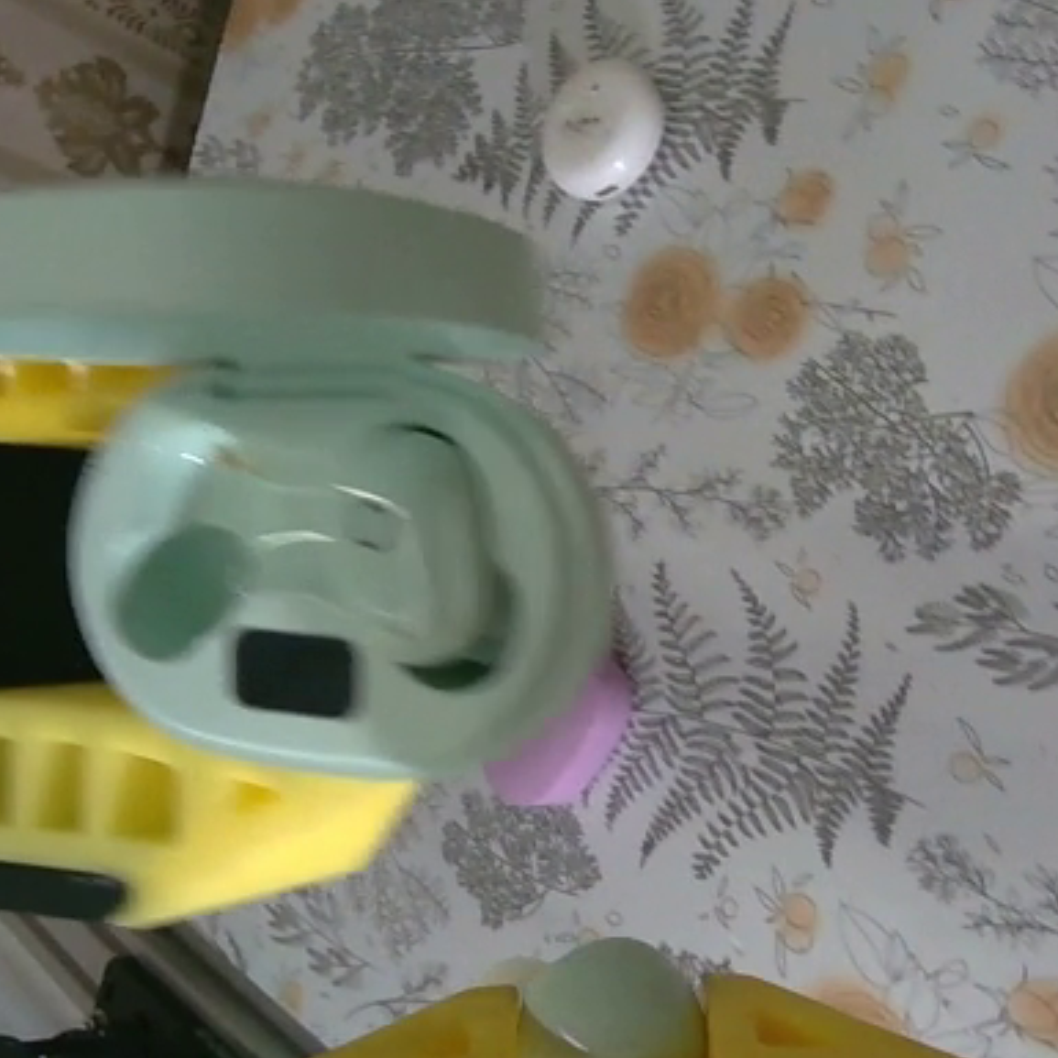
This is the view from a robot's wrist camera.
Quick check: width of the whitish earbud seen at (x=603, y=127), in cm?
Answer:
4.8
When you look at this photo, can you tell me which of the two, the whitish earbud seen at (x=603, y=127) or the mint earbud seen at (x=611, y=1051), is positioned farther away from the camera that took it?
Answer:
whitish earbud
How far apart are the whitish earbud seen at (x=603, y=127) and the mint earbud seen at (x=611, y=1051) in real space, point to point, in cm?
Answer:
36.2
